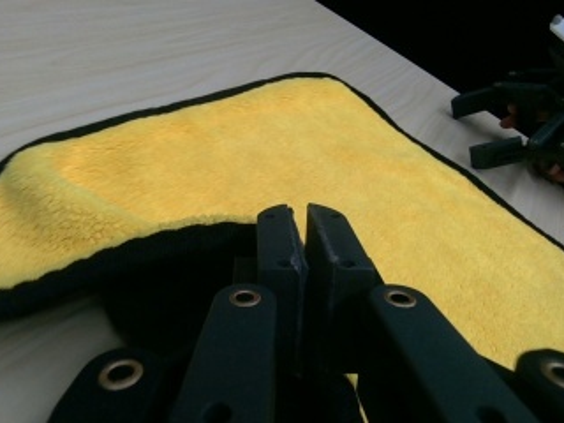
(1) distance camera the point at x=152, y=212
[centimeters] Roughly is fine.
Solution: 19cm
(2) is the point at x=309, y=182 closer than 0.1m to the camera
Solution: Nope
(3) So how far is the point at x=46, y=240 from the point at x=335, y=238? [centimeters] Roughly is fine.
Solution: 12cm
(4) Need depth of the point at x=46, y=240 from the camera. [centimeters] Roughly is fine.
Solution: 14cm
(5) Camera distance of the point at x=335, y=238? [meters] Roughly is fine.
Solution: 0.09m
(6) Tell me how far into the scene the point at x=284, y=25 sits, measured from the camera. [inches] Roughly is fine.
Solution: 17in
